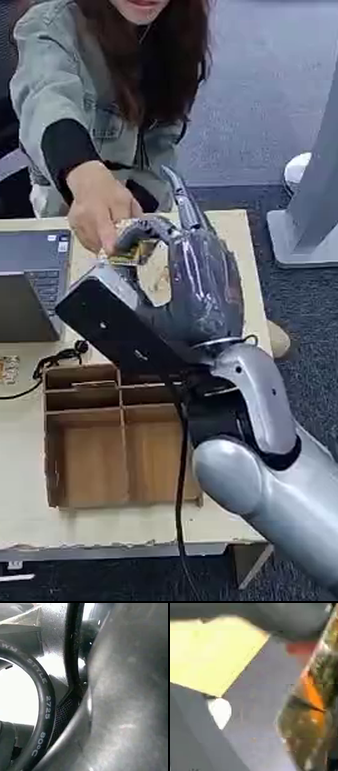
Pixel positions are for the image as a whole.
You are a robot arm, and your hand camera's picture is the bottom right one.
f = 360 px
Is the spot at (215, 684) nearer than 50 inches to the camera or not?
yes
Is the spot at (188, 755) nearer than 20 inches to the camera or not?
no
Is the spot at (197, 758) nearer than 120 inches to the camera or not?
yes
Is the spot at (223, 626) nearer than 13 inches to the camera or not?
no
